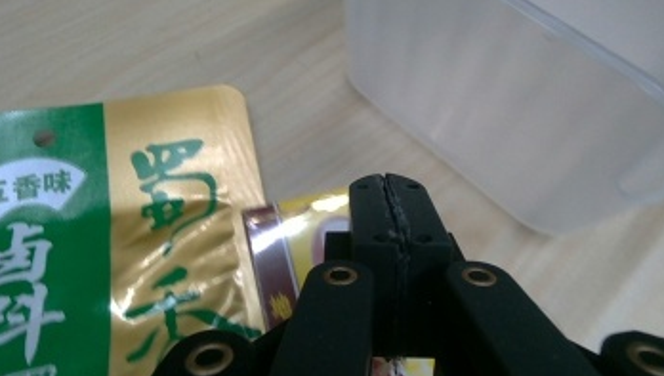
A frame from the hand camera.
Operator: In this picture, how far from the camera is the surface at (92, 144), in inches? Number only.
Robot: 6.8
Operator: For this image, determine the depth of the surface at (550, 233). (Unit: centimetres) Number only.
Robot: 16.1
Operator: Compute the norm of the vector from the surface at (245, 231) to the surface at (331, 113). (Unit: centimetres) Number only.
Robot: 7.0
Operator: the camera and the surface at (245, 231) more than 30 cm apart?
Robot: Nope.
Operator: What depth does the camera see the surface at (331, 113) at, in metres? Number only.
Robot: 0.194
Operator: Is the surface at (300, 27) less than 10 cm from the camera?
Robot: Nope.
